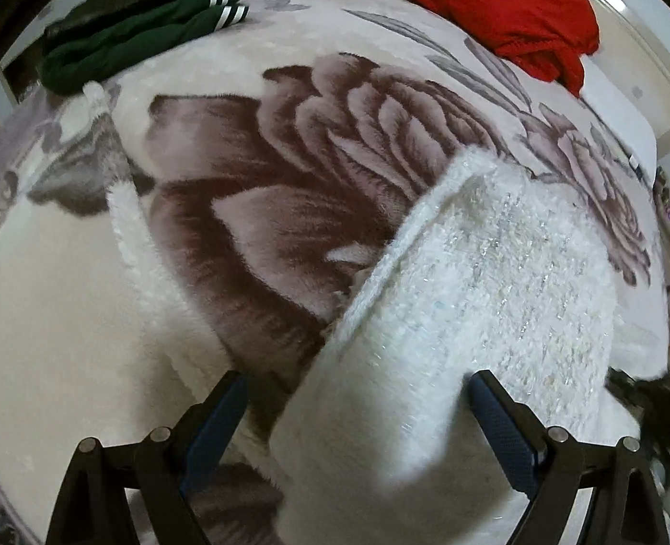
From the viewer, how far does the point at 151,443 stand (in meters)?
0.06

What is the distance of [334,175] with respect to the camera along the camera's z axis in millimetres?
223

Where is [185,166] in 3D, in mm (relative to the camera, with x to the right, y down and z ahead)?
(-116, -82, 196)

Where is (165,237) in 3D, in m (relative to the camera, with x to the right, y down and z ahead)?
(-0.116, -0.025, 0.176)

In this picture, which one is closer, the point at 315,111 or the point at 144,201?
the point at 144,201

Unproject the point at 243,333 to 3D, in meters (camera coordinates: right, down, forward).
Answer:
(-0.056, 0.036, 0.169)

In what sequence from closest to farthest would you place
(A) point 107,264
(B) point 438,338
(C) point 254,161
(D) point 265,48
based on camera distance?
(B) point 438,338 → (A) point 107,264 → (C) point 254,161 → (D) point 265,48

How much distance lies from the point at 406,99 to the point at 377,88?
35 mm

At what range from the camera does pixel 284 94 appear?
9.65 inches

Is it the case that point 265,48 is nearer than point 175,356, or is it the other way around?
point 175,356

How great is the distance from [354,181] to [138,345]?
196mm

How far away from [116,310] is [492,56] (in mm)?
763

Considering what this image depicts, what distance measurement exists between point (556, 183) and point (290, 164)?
14.76 inches

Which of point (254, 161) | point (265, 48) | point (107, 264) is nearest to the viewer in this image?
point (107, 264)

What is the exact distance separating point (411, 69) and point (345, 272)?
0.31 meters

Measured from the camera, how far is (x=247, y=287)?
0.18m

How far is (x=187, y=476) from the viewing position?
57 millimetres

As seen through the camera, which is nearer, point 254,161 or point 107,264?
point 107,264

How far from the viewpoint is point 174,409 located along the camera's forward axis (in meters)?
0.14

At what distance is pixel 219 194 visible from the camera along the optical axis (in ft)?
0.64

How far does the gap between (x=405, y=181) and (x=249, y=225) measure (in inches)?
5.36

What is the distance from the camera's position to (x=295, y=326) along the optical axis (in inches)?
7.00

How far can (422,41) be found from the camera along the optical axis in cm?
37.3
